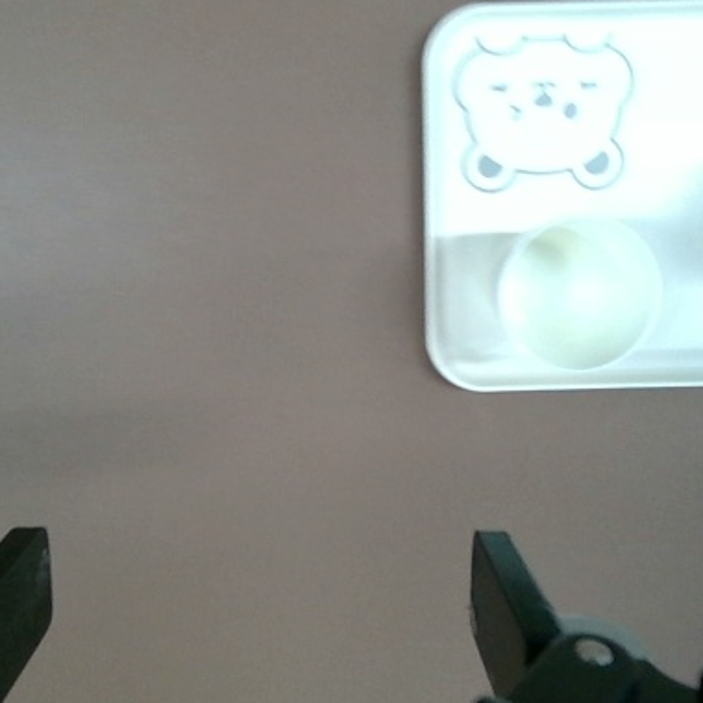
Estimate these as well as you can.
- What is the up/down distance the TCP must travel in the tool frame to align with the cup located at (581, 280)? Round it.
- 5 cm up
- In gripper coordinates, how is the tray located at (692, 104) offset from the fingertips? Round it.
- 23 cm to the right, 15 cm up, 26 cm forward
- Estimate how much forward motion is left before the fingertips come level with the cup located at (581, 280). Round it.
- approximately 27 cm
- In this wrist-cam shot, is the cup located at (581, 280) right of the fingers?
- yes
